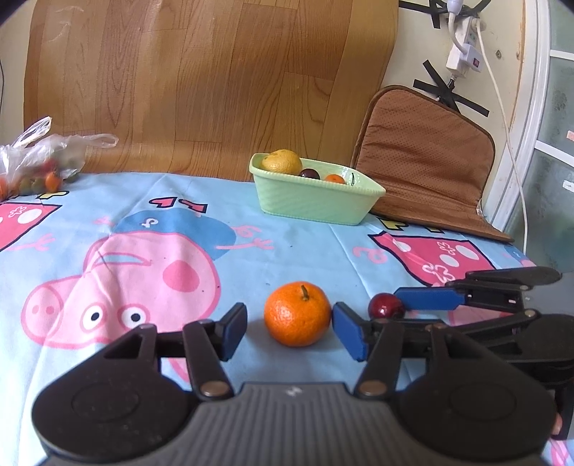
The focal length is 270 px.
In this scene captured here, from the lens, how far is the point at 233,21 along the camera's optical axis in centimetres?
31.1

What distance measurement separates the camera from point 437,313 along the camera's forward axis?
205 mm

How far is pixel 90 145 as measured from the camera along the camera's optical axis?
338 millimetres

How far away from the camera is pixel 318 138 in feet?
1.527

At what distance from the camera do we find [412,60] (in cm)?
39.0

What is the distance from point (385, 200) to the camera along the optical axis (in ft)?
1.462

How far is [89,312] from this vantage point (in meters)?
0.134

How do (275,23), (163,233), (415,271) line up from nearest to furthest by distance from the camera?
(163,233)
(415,271)
(275,23)

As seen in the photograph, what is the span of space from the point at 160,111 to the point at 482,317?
0.552 m

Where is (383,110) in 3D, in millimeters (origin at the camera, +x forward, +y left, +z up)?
(432, -166, 255)

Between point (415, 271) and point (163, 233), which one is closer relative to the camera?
point (163, 233)

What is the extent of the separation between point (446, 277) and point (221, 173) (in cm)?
38.6

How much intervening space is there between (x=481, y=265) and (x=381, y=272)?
18.6cm

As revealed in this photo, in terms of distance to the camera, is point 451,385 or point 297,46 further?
point 297,46

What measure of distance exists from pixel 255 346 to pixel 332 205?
8.06 inches

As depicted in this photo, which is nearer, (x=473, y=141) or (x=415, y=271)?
(x=415, y=271)

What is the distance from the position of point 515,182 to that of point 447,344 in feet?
2.222

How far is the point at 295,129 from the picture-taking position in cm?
45.1

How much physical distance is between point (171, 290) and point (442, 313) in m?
0.223

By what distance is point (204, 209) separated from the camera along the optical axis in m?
0.303

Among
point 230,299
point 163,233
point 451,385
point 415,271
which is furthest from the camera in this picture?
point 415,271

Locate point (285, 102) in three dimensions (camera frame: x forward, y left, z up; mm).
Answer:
(416, 15, 251)

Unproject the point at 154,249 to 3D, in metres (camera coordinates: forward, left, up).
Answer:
(0.213, 0.123, -0.002)
